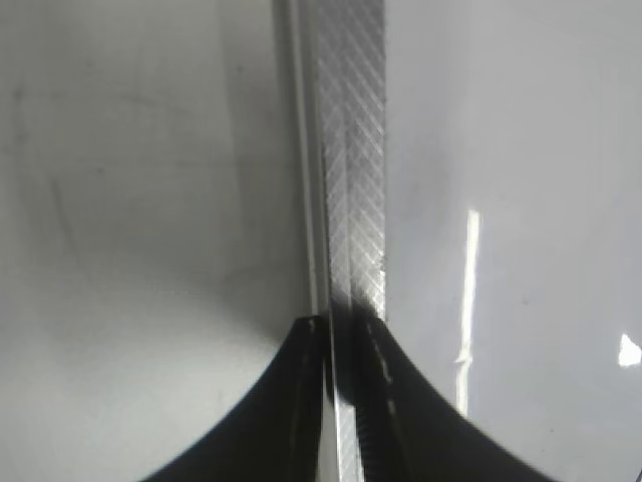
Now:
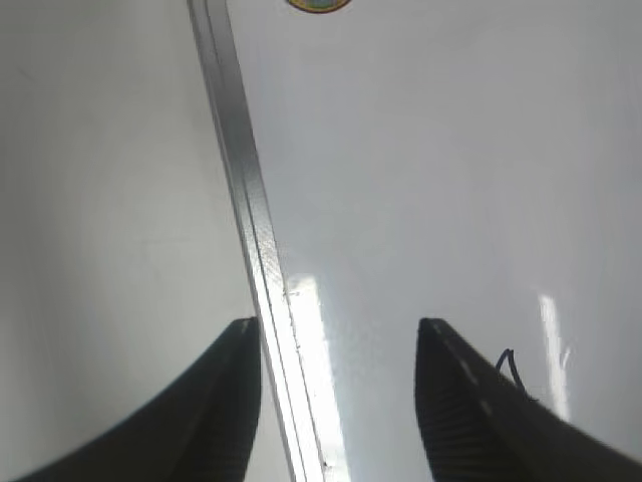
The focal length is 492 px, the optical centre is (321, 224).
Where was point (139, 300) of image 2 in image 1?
[28, 224]
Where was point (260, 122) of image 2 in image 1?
out of view
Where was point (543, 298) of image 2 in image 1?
out of view
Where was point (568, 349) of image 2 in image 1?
out of view
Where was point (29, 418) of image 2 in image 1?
out of view
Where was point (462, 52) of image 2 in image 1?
out of view
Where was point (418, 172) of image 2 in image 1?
out of view
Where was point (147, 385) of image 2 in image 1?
[53, 425]
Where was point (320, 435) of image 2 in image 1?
out of view
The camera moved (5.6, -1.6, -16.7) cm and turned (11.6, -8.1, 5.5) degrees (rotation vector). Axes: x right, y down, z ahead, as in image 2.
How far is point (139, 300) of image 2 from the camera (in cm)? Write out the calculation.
Same point in image 1: (28, 224)
Lens distortion: small
With the camera's turn undone = (28, 224) rotated by (-11.6, 8.1, -5.5) degrees = (115, 345)
Parallax in y = 345 - 300 = 45 px
Pixels from centre = 345 - 224 = 121 px
Depth = (focal length * move down - pixels from centre * move ahead) / parallax = (492 * (-1.6) - 121 * (-16.7)) / 45 = (-787.2 - (-2020.7)) / 45 = 1233.5 / 45 = 27.4 cm
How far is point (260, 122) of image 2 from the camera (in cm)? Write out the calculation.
Same point in image 1: out of view, so can't triangulate
Depth ~ 26.5 cm
